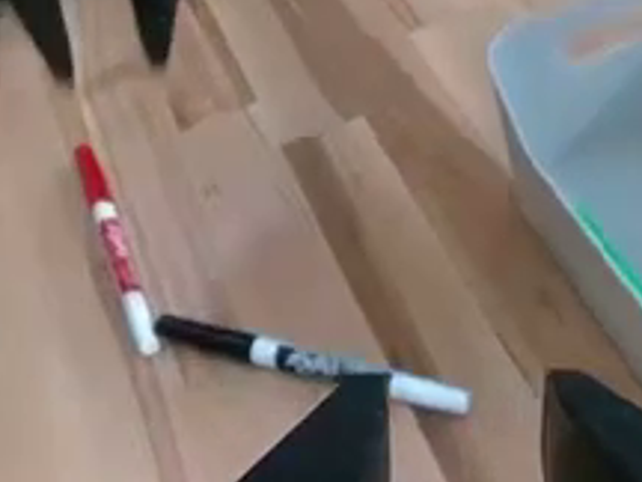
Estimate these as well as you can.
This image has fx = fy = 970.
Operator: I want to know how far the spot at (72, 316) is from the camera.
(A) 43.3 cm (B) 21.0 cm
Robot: (A)
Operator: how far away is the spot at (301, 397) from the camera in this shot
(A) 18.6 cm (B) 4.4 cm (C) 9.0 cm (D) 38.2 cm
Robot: (D)
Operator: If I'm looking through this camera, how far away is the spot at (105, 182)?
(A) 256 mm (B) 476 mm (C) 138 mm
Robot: (B)
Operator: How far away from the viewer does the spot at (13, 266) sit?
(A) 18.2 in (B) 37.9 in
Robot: (A)
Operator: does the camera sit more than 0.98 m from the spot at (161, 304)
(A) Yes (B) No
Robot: (B)
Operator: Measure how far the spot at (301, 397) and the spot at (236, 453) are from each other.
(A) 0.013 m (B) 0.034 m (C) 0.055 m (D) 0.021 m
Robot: (B)
